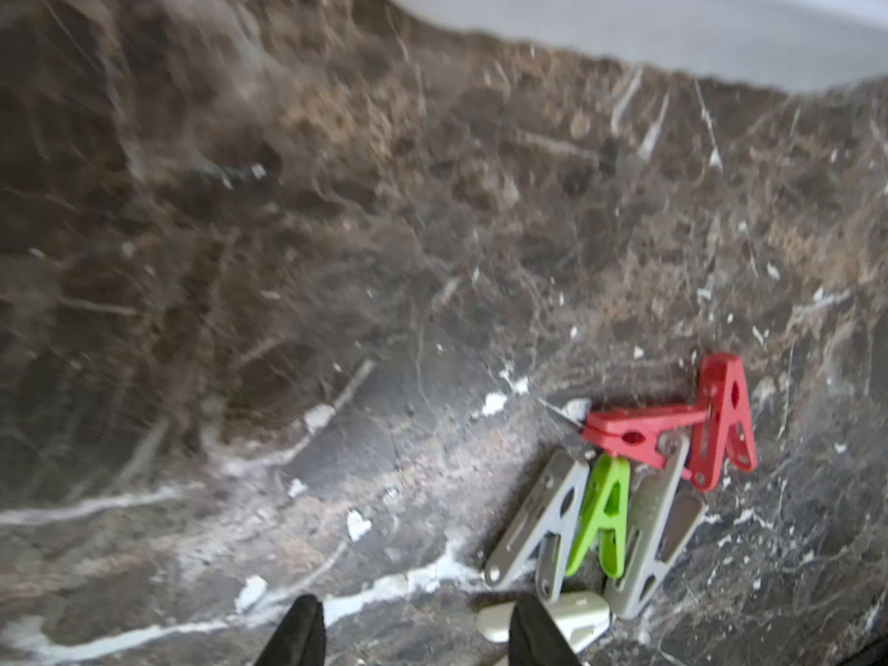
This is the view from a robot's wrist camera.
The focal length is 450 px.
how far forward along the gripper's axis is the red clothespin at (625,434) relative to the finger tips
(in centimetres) roughly 8.7 centimetres
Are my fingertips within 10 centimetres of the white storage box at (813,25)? nope
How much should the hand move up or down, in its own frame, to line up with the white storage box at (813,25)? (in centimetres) up: 10.9 centimetres
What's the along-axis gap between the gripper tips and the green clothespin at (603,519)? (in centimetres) roughly 7.3 centimetres
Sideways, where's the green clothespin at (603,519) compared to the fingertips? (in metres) right: 0.075 metres
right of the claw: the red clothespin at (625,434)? yep
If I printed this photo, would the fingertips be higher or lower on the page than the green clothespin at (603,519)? lower
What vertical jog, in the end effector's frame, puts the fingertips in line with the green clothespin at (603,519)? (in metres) down: 0.044 metres
